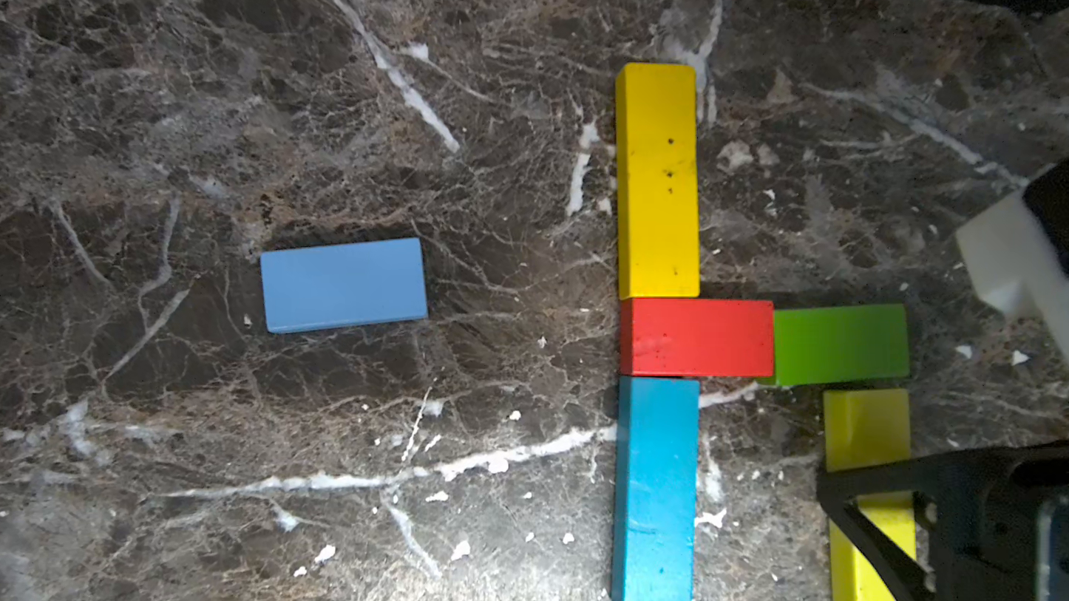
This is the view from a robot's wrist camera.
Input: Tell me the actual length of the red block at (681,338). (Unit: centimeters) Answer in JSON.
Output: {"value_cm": 6.3}
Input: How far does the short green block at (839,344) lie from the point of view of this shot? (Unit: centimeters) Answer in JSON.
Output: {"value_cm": 20.7}
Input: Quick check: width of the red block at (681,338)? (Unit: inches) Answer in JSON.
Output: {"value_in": 1.2}
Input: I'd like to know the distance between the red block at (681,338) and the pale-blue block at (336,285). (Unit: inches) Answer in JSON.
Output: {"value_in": 5.4}
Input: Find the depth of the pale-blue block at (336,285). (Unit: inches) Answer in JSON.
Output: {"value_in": 7.5}
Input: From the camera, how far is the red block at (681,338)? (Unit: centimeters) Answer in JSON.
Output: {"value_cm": 20.1}
